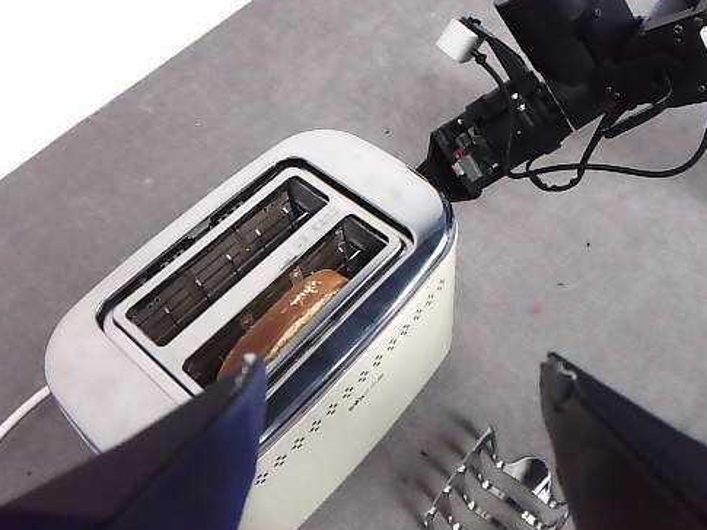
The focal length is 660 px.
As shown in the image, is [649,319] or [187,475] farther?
[649,319]

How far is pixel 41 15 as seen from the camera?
26.44 inches

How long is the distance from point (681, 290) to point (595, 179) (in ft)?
0.464

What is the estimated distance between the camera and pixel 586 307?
569 millimetres

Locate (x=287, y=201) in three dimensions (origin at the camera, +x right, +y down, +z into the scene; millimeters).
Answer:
(-45, -44, 460)

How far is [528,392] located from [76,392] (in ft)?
1.094

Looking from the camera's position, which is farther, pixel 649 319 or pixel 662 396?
pixel 649 319

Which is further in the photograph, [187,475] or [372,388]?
[372,388]

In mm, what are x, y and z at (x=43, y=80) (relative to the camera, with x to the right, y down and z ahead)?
(-320, -192, 710)

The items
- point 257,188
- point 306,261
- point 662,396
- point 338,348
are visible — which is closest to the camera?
point 338,348

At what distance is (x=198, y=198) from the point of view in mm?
683

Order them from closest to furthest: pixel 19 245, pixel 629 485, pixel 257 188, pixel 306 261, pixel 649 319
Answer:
1. pixel 629 485
2. pixel 306 261
3. pixel 257 188
4. pixel 649 319
5. pixel 19 245

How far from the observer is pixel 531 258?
604mm

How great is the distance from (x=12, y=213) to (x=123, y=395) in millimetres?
410

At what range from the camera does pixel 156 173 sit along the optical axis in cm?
70.9

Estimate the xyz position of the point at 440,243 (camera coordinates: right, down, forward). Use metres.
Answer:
(0.055, -0.013, 0.410)

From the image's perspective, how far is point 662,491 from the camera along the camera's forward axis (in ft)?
0.268

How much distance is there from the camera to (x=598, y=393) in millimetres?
108

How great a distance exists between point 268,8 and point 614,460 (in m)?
0.850

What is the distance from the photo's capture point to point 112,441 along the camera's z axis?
0.366 m

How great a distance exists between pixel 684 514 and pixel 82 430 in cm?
35.5

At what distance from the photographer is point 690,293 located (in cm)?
56.3

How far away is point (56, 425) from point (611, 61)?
20.40 inches
